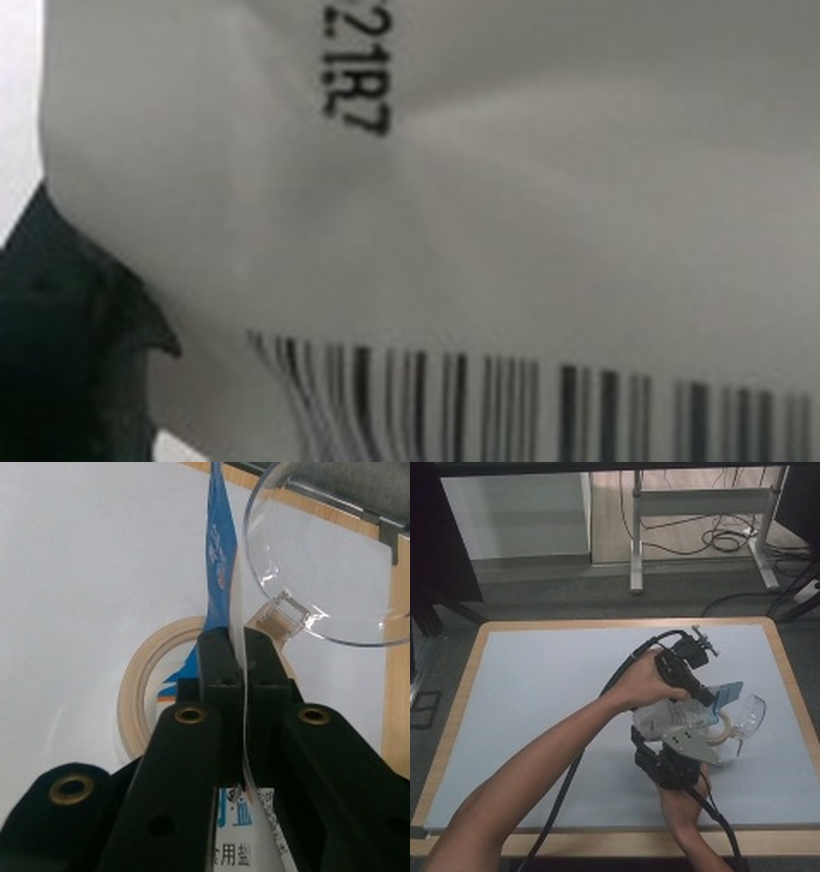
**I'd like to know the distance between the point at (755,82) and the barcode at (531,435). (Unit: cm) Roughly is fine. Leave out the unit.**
3

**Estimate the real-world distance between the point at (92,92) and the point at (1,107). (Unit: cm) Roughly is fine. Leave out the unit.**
30

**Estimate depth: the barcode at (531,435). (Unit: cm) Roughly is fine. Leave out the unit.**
7

